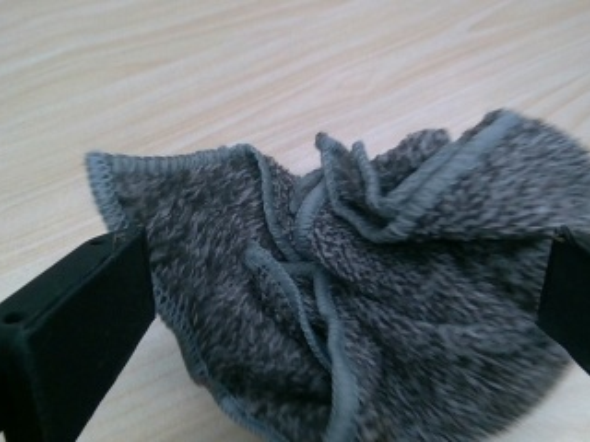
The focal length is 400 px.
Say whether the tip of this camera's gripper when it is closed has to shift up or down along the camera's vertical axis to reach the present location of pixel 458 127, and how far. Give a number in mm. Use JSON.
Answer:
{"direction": "up", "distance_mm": 52}

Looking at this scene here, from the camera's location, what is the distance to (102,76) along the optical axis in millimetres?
216

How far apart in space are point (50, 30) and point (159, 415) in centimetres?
22.2

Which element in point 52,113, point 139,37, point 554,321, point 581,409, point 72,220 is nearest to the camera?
point 554,321

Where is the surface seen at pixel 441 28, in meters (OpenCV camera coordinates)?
(0.081, -0.107, 0.218)

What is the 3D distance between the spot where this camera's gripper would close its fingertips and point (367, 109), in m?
0.105

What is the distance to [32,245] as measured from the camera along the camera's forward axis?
0.568ft

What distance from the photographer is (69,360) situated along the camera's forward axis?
64 millimetres

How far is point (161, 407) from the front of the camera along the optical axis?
0.466 feet

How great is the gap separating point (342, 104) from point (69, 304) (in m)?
0.162

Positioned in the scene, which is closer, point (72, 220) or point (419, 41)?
point (72, 220)

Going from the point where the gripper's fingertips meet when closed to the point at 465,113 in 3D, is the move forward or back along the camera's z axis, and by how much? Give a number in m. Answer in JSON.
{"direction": "forward", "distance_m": 0.078}

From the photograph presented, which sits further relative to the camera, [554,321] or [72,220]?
[72,220]

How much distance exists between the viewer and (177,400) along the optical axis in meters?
0.143

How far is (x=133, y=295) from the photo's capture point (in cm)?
8.2

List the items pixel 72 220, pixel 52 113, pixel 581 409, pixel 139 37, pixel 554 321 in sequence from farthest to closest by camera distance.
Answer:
1. pixel 139 37
2. pixel 52 113
3. pixel 72 220
4. pixel 581 409
5. pixel 554 321

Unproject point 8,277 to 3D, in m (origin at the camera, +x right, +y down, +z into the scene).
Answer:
(-0.117, 0.023, 0.167)

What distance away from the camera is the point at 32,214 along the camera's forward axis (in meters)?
0.180

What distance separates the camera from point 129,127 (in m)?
0.199

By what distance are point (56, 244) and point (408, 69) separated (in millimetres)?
186

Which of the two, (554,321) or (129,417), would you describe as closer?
(554,321)

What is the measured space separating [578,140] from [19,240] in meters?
0.254

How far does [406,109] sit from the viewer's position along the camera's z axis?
0.637 ft

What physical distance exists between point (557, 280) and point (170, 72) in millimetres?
201

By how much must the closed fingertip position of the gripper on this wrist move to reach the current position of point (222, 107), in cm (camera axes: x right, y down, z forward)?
(-5.0, -6.4, 8.8)

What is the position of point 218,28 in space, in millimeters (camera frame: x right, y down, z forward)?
(-43, -109, 227)
